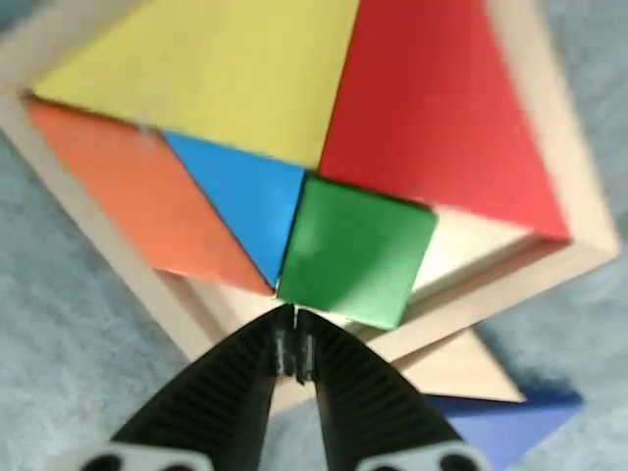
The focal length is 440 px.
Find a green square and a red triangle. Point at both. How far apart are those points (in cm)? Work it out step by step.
Green square: at (358, 250), depth ≈ 11.4 cm
Red triangle: at (437, 109), depth ≈ 10.2 cm
Difference in the image plane ≈ 3.7 cm
Depth difference = 11.4 - 10.2 = 1.2 cm
Distance = √(difference in the image plane² + depth difference²) = √(3.7² + 1.2²) = 3.9 cm
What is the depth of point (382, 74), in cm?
9.9
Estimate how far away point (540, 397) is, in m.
0.14
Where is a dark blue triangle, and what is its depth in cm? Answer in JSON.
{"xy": [500, 423], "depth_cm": 14.2}
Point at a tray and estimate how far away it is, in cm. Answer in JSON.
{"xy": [579, 187], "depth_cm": 11.0}
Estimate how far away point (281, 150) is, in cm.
10.6
